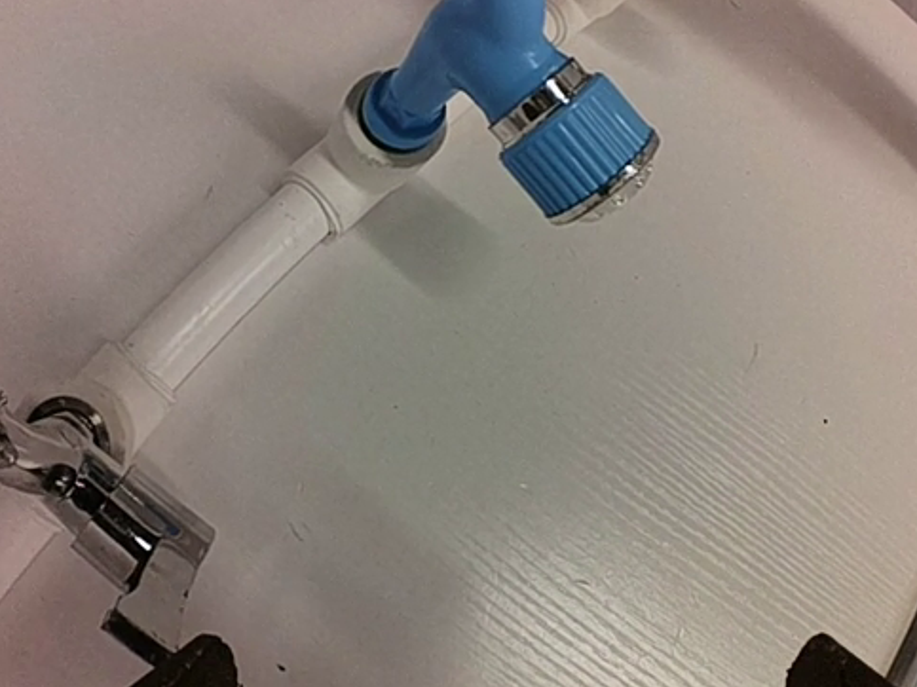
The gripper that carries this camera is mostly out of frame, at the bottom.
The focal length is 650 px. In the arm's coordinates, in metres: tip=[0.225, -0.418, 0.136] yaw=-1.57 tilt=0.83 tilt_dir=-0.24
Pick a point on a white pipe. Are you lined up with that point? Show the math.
White pipe: at (342, 179)
Going straight down, the gripper lands at: (426, 621)
Gap right in the image: about -0.042 m
Gap up in the image: about 0.154 m
Image right, in the arm's axes = (cos(yaw), sin(yaw)) = (cos(-1.57), sin(-1.57)) = (0.001, -1.000)
Image up, in the arm's axes = (-sin(yaw), cos(yaw)) = (1.000, 0.001)
Move = gap right * image right + gap up * image up = -0.042 * (0.001, -1.000) + 0.154 * (1.000, 0.001) = (0.154, 0.042) m
Target = tip + move = (0.225, -0.418) + (0.154, 0.042) = (0.379, -0.376) m
Distance to move = sqrt(0.154^2 + 0.042^2) = 0.160 m
Lined up (within 0.02 m)? 0.160 >= 0.02, so no
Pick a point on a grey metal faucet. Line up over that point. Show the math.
Grey metal faucet: at (152, 520)
Going straight down, the gripper lands at: (426, 621)
Gap right in the image: about -0.075 m
Gap up in the image: about 0.024 m
Image right, in the arm's axes = (cos(yaw), sin(yaw)) = (cos(-1.57), sin(-1.57)) = (0.001, -1.000)
Image up, in the arm's axes = (-sin(yaw), cos(yaw)) = (1.000, 0.001)
Move = gap right * image right + gap up * image up = -0.075 * (0.001, -1.000) + 0.024 * (1.000, 0.001) = (0.024, 0.075) m
Target = tip + move = (0.225, -0.418) + (0.024, 0.075) = (0.249, -0.343) m
Distance to move = sqrt(0.024^2 + 0.075^2) = 0.079 m
Lined up before moving (within 0.02 m)? 0.079 >= 0.02, so no
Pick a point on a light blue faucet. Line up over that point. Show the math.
Light blue faucet: at (580, 147)
Going straight down, the gripper lands at: (426, 621)
Gap right in the image: about 0.021 m
Gap up in the image: about 0.118 m
Image right, in the arm's axes = (cos(yaw), sin(yaw)) = (cos(-1.57), sin(-1.57)) = (0.001, -1.000)
Image up, in the arm's axes = (-sin(yaw), cos(yaw)) = (1.000, 0.001)
Move = gap right * image right + gap up * image up = 0.021 * (0.001, -1.000) + 0.118 * (1.000, 0.001) = (0.118, -0.021) m
Target = tip + move = (0.225, -0.418) + (0.118, -0.021) = (0.343, -0.439) m
Distance to move = sqrt(0.118^2 + (-0.021)^2) = 0.120 m
Lined up before moving (within 0.02 m)? 0.120 >= 0.02, so no
